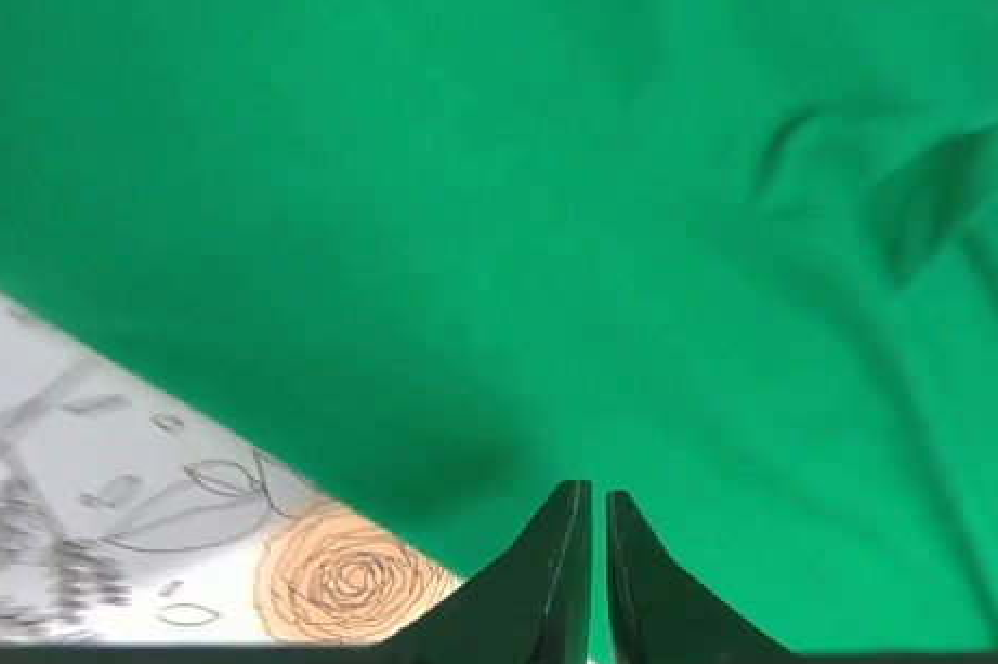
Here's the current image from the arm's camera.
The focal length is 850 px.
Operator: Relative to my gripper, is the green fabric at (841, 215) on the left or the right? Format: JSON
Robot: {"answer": "right"}
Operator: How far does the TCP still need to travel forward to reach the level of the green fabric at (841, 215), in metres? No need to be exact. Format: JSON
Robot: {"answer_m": 0.06}
